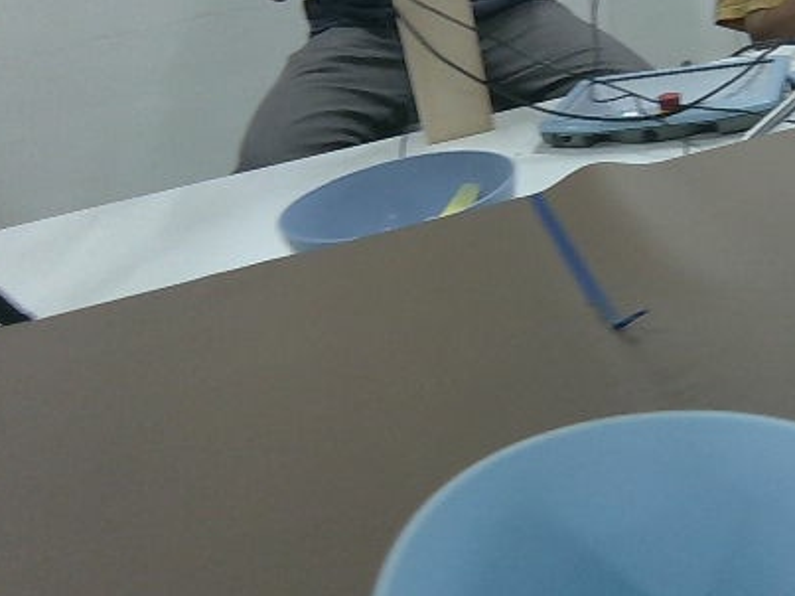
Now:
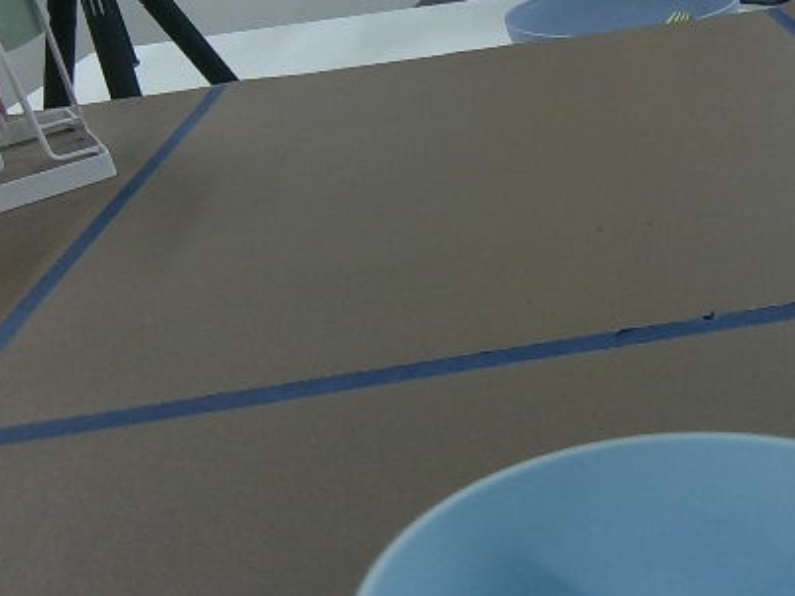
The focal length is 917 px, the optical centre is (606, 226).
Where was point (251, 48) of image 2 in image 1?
[52, 242]
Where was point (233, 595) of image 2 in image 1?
out of view
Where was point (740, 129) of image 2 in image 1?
[456, 372]
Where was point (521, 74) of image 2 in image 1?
[265, 303]
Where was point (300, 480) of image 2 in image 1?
out of view
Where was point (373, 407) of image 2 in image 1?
out of view
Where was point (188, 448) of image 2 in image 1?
out of view
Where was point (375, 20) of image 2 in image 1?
[188, 197]
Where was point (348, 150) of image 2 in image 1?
[50, 433]
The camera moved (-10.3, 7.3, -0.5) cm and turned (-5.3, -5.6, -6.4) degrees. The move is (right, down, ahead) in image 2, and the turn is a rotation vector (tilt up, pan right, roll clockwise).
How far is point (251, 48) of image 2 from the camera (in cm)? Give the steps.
Same point in image 1: (52, 242)
Lens distortion: small
Without the rotation = (52, 242) rotated by (5.3, 5.6, 6.4) degrees = (171, 104)
Disparity in x = 171 − 251 = -80 px
Pixels from centre = 171 − 606 = -435 px
Depth = (focal length × move right − pixels from centre × move ahead) / disparity = (917 × (-10.3) − (-435) × (-0.5)) / (-80) = (-9445.1 − 217.5) / (-80) = -9662.6 / (-80) = 120.8 cm
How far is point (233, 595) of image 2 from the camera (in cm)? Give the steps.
Same point in image 1: out of view, so can't triangulate
Estimated depth ≈ 22.8 cm
